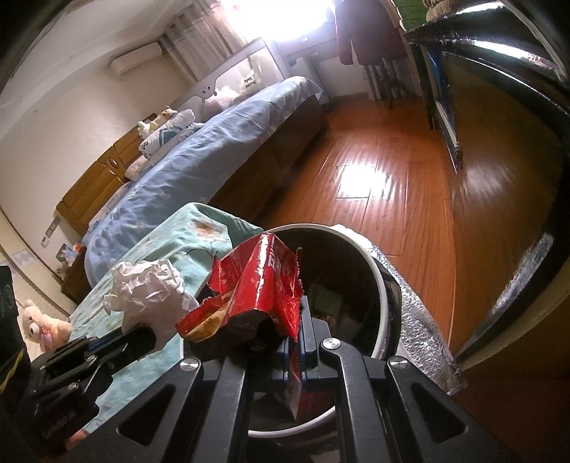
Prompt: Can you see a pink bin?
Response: no

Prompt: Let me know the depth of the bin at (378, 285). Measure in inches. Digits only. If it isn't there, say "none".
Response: 5.7

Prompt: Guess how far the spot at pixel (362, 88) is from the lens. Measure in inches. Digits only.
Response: 69.5

